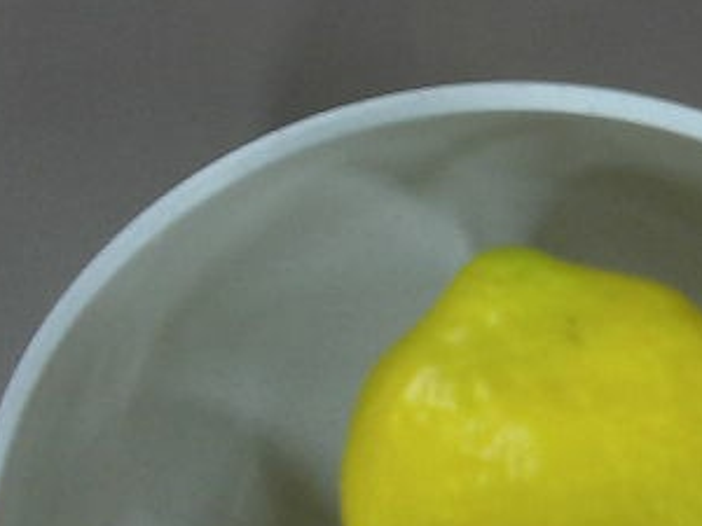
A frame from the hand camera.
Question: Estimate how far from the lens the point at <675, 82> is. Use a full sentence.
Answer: From the lens, the point at <675, 82> is about 19.3 cm away.

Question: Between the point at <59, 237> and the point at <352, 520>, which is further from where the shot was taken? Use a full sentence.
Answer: In terms of distance to the camera, between the point at <352, 520> and the point at <59, 237> the larger belongs to the point at <59, 237>.

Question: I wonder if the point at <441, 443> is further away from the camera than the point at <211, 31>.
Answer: Nope

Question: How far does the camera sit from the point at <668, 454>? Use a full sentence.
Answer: The range from the camera to the point at <668, 454> is 15.2 cm.

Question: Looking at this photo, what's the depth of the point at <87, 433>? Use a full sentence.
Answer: The estimated depth of the point at <87, 433> from the camera is 17.0 cm.

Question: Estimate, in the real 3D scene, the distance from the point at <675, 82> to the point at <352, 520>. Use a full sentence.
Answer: A string stretched from the point at <675, 82> to the point at <352, 520> would measure 9.7 cm.

